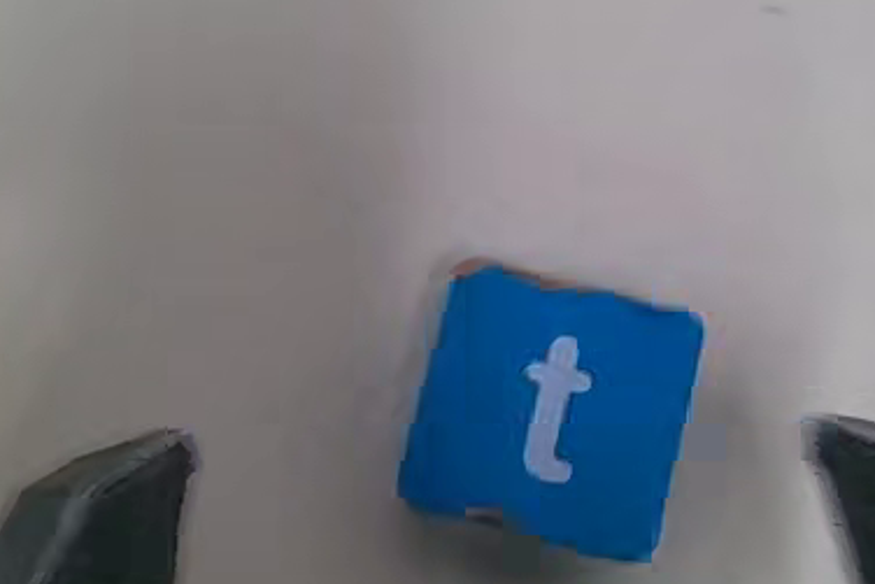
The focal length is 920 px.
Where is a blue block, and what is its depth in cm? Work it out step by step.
Pixel: (555, 399)
Edge pixels: (423, 382), (679, 442)
Size in the image = √((679 − 423)² + (442 − 382)²) = 263 px
Real size ≈ 3.0 cm
Distance from the camera = focal length × real size ÷ size in the image = 920 × 3.0 ÷ 263 = 10.5 cm
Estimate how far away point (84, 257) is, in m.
0.118
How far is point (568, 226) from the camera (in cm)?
11.9
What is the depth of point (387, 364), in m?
0.114
